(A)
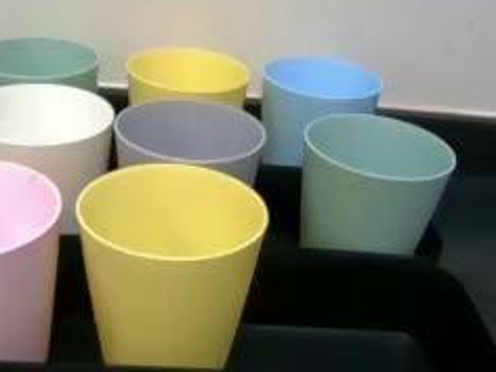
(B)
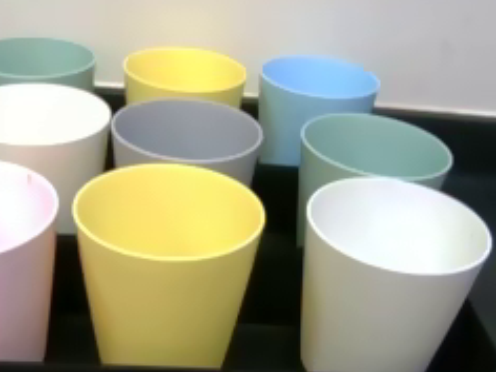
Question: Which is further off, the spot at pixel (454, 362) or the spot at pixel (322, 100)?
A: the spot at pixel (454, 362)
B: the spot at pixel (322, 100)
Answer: B

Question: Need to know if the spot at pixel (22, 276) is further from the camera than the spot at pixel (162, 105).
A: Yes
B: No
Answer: B

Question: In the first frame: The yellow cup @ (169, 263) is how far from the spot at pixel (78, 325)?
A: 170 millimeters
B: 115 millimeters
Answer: B

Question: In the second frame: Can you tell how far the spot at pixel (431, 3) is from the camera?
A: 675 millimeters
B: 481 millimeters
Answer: B

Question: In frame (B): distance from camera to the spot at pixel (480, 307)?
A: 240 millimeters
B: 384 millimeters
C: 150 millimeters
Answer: B

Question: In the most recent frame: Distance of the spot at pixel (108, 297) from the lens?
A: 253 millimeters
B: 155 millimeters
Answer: A

